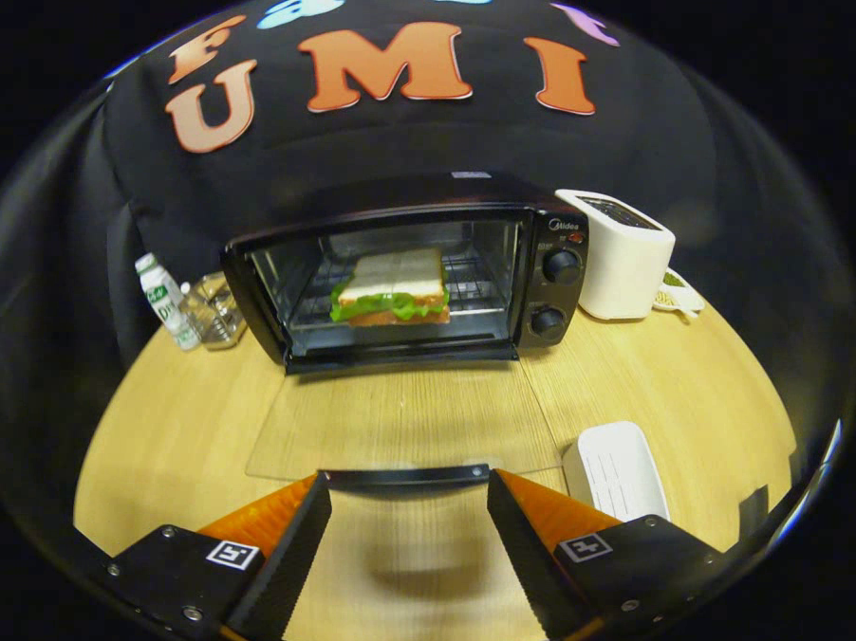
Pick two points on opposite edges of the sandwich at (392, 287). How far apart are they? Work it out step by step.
Real size ≈ 9.5 cm
Edges: (341, 290), (445, 285)
Apparent size = √((445 − 341)² + (290 − 285)²) = 104 px
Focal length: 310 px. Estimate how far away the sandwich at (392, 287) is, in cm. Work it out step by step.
Depth = focal length × real size / apparent size = 310 × 9.5 / 104 = 28.3 cm
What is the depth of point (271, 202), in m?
0.614
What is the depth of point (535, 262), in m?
0.225
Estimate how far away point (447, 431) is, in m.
0.269
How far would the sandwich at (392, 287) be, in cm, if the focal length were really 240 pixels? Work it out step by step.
Depth = focal length × real size / apparent size = 240 × 9.5 / 104 = 21.9 cm
